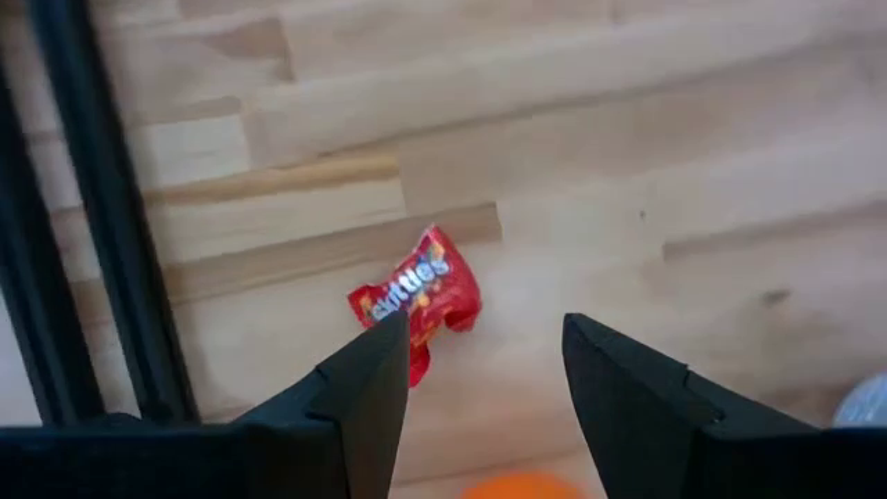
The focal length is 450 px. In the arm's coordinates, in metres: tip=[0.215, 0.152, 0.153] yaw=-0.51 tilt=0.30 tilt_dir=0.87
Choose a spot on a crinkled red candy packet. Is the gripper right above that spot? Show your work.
Crinkled red candy packet: pixel (430, 289)
Where the gripper would land: (452, 273)
Offset right in the picture ≈ -0.012 m
Offset up in the picture ≈ -0.007 m
Picture right, in the arm's axes = (cos(yaw), sin(yaw)) = (cos(-0.51), sin(-0.51)) = (0.873, -0.488)
Picture up, in the arm's axes = (-sin(yaw), cos(yaw)) = (0.488, 0.873)
Move = offset right × picture right + offset up × picture up = -0.012 × (0.873, -0.488) + (-0.007) × (0.488, 0.873) = (-0.014, 0.000) m
Goal = tip + move = (0.215, 0.152) + (-0.014, 0.000) = (0.201, 0.152) m
Length of the move = √((-0.014)² + 0.000²) = 0.014 m
Lined up (within 0.02 m)? 0.014 < 0.02, so yes
